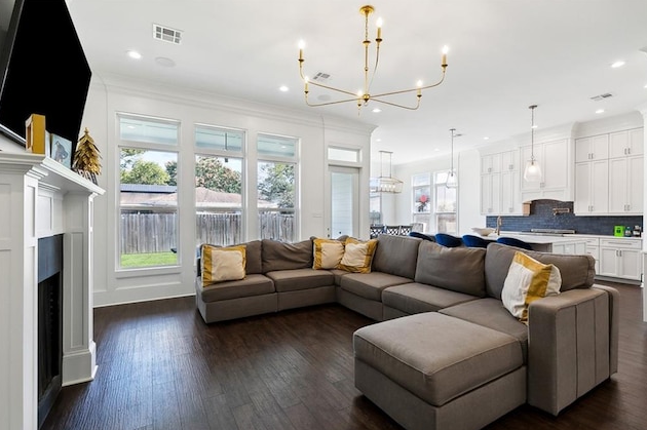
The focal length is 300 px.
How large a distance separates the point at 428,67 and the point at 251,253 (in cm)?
330

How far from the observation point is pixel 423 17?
9.16ft

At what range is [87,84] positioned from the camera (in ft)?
8.23

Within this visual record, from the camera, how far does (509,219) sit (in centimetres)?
752

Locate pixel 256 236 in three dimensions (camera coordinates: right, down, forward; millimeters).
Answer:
(-1144, 370, 5157)

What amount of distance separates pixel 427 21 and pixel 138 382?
3914mm

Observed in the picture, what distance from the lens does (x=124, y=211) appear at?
4330 millimetres

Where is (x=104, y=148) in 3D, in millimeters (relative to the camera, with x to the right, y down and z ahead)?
(-2960, -899, 4099)

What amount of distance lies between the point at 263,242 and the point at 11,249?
120 inches

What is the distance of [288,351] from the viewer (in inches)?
108

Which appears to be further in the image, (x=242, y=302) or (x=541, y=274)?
(x=242, y=302)

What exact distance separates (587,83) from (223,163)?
214 inches

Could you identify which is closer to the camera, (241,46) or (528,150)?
(241,46)

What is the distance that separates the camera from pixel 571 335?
6.13 ft

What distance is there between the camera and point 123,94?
421cm

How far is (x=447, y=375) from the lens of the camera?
5.06 ft

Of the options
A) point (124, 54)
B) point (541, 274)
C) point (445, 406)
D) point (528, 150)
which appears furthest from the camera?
point (528, 150)

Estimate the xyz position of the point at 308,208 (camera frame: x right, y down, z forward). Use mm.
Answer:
(-277, -111, 5638)

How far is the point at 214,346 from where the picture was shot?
2864 mm

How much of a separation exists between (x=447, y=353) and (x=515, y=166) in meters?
6.86

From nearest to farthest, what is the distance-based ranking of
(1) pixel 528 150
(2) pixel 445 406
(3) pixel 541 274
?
1. (2) pixel 445 406
2. (3) pixel 541 274
3. (1) pixel 528 150

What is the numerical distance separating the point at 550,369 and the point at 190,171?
185 inches

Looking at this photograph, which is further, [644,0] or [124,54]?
[124,54]
